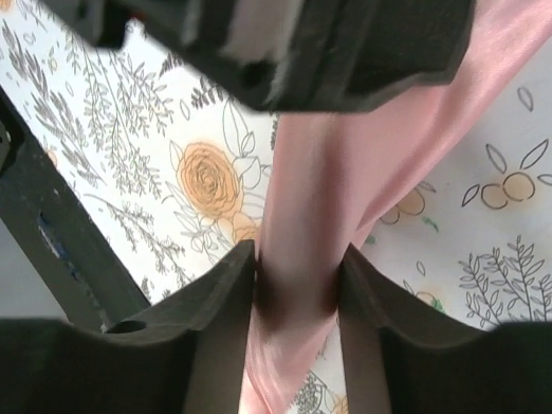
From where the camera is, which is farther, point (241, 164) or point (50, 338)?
point (241, 164)

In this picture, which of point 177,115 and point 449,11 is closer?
point 449,11

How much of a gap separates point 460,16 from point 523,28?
0.111 feet

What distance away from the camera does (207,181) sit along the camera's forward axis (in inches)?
8.08

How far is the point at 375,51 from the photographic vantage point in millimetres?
72

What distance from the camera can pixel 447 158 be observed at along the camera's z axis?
0.446 ft

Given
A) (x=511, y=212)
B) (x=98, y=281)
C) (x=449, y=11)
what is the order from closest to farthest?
(x=449, y=11) → (x=511, y=212) → (x=98, y=281)

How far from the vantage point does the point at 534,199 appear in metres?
0.126

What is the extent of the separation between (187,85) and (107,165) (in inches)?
3.52

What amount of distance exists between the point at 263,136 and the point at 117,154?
105 mm

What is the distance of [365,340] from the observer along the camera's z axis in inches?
3.35

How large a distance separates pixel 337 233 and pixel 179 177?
0.379 feet

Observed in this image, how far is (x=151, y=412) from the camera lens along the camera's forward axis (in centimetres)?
5.8

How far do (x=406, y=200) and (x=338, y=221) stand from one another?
0.040 metres

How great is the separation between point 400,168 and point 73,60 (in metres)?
0.191

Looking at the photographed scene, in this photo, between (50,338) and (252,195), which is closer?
(50,338)

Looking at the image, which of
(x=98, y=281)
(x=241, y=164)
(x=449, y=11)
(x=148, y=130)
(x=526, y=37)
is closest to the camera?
(x=449, y=11)

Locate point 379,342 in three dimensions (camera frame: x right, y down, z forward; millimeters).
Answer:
(17, 23, 69)

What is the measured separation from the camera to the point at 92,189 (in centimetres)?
26.6

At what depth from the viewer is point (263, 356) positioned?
156 mm

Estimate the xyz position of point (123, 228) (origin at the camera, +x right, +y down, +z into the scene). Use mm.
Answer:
(-95, 13, 264)

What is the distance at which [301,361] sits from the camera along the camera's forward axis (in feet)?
0.523

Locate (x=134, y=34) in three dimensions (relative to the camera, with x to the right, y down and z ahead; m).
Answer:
(-0.066, -0.081, 0.194)
